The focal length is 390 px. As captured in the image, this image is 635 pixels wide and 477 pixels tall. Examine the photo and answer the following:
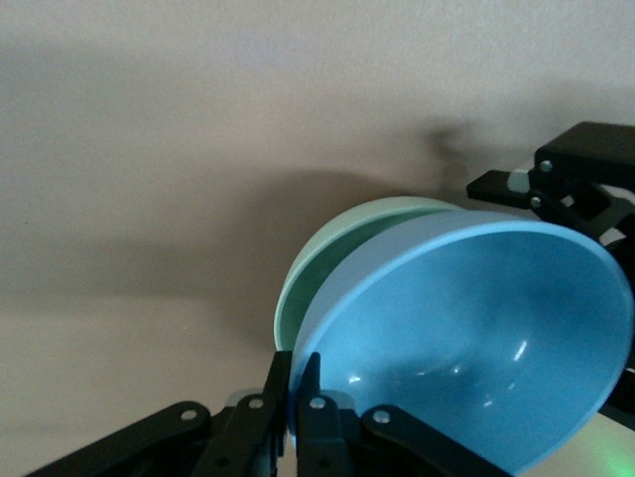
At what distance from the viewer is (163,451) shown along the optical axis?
0.325ft

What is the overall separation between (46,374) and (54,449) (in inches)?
3.19

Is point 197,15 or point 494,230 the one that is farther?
point 197,15

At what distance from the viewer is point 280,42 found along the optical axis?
18.3cm

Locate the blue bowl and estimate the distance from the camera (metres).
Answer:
(476,338), 0.188 metres

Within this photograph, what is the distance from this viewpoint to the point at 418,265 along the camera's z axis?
0.573ft

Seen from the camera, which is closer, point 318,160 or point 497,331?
point 497,331

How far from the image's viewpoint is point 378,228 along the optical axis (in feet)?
0.617

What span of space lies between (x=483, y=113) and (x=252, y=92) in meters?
0.124

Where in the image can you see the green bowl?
(327, 248)

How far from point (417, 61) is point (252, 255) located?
0.141 meters

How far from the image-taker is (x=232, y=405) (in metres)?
0.121

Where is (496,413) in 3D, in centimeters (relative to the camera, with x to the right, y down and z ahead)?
(8.2, 7.9, 17.7)

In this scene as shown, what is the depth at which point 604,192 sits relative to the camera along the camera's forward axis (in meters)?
0.149

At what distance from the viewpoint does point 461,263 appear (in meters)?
0.176

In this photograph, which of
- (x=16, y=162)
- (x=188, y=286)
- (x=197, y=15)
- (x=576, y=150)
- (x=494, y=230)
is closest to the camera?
(x=494, y=230)

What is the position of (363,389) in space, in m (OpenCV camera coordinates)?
(0.021, 0.071, 0.187)

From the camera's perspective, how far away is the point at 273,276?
0.799 ft

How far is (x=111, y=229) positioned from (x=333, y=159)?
0.132 meters
